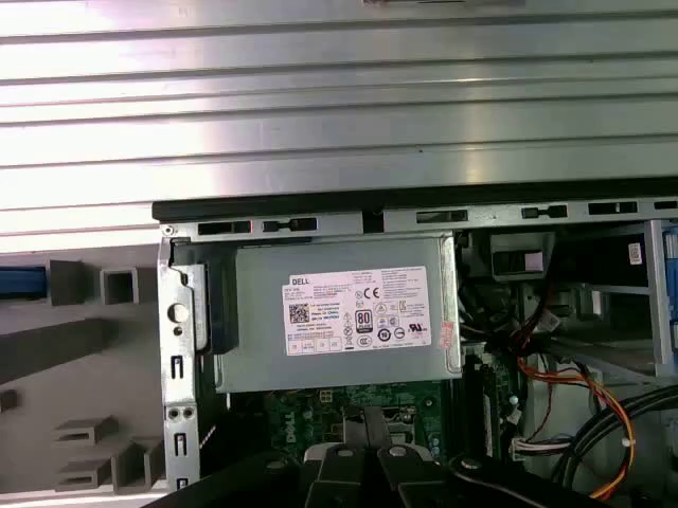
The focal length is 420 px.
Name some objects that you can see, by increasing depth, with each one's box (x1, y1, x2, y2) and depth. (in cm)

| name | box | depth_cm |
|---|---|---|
| black cable | [552, 386, 678, 488] | 29.7 |
| orange cable | [518, 358, 636, 500] | 30.1 |
| blue plastic part | [0, 267, 48, 300] | 31.2 |
| green circuit board | [480, 361, 514, 459] | 33.4 |
| green circuit board | [264, 381, 446, 461] | 35.8 |
| black cable | [460, 323, 487, 342] | 35.9 |

